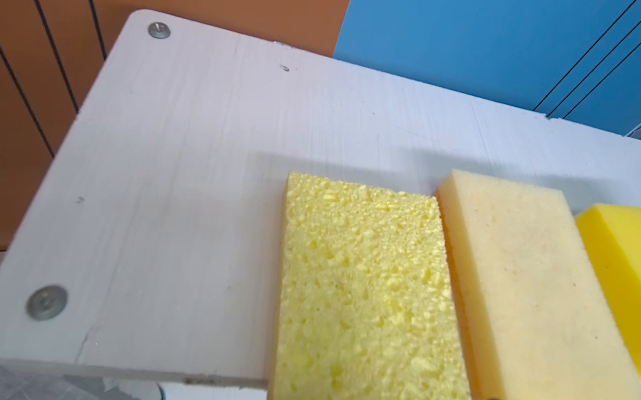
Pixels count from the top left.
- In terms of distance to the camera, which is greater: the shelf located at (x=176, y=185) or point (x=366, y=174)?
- The farther one is point (x=366, y=174).
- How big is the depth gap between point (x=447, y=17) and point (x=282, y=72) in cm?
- I'd say 12.6 centimeters.
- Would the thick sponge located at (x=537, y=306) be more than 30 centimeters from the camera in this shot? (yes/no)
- no
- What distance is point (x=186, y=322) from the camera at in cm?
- I'd say 12.9 centimeters.
